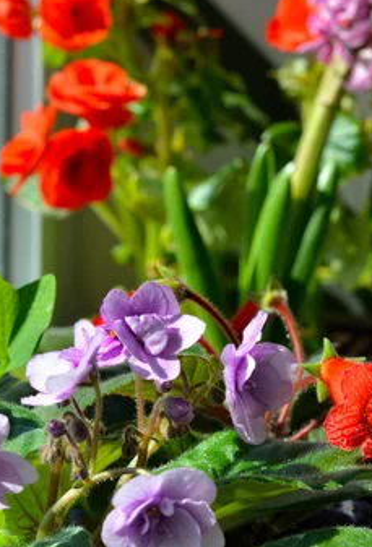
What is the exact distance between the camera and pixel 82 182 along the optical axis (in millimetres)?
986

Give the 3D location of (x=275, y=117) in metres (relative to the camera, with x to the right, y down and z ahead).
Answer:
(0.12, -0.21, 1.61)

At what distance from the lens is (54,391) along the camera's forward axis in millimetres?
425

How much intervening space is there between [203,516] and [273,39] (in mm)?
812

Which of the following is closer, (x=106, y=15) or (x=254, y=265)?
(x=254, y=265)

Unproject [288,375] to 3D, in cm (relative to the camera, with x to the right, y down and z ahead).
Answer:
(4, 4, 47)

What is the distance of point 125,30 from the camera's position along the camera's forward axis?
1267 millimetres

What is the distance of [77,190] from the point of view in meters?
0.99

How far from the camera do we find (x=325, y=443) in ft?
1.71

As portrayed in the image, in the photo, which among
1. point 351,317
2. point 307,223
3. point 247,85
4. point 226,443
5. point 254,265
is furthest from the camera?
point 247,85

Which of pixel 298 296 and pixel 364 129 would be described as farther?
pixel 364 129

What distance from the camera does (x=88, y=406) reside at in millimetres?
550

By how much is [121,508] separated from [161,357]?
0.07 m

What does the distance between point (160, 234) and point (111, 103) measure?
305mm

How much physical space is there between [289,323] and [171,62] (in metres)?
0.73

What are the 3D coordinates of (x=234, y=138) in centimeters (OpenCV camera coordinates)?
(6, -17, 154)

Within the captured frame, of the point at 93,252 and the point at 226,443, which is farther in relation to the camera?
the point at 93,252

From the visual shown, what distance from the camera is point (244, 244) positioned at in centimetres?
100

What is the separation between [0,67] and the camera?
4.31 feet

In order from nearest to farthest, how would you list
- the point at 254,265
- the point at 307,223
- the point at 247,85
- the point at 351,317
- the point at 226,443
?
the point at 226,443
the point at 254,265
the point at 307,223
the point at 351,317
the point at 247,85

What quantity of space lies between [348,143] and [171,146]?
199mm

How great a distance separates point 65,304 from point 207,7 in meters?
0.46

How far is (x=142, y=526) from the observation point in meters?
0.39
